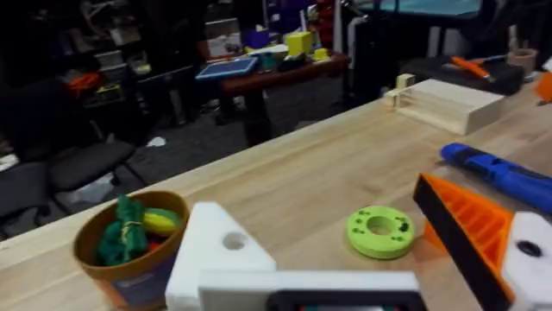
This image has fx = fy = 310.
Determine the distance from the point at (230, 148) to the point at (107, 166). Measure in metres. 1.09 metres
Determine the distance from the point at (258, 185) to the point at (288, 130). Measure in metres. 2.24 metres
Determine the distance from the point at (268, 55) to the point at (151, 80). Measure in metres. 1.76 metres
Estimate the distance between the camera and the point at (288, 130). Measure in metres. 2.81 metres
Camera distance of the point at (230, 148) in metres? 2.72 metres
